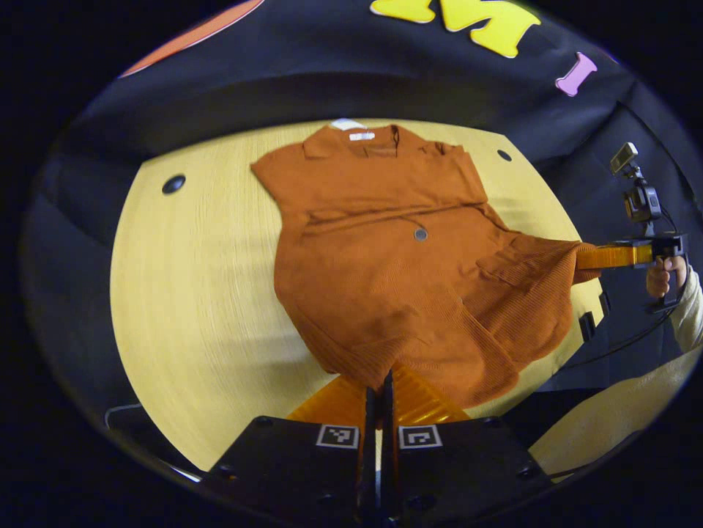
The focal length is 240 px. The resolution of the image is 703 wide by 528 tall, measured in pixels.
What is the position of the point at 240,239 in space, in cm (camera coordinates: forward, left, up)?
(32.4, 16.8, 4.2)

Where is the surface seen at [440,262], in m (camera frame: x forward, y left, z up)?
(0.331, -0.132, 0.004)

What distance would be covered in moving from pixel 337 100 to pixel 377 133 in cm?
12.5

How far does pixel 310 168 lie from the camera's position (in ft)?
1.238

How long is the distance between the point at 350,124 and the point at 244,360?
546mm

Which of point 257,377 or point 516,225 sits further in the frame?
point 516,225

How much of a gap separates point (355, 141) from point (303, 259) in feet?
1.010

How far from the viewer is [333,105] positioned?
400 mm

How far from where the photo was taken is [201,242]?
0.315m

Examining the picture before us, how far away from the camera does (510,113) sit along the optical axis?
0.421 meters

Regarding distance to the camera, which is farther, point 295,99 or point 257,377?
point 295,99

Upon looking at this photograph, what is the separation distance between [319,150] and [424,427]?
0.467 m

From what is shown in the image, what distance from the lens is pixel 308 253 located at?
31.8cm

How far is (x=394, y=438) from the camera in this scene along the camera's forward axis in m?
0.061

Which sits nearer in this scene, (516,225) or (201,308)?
(201,308)

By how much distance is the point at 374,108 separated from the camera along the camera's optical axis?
1.427ft

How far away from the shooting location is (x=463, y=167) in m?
0.385
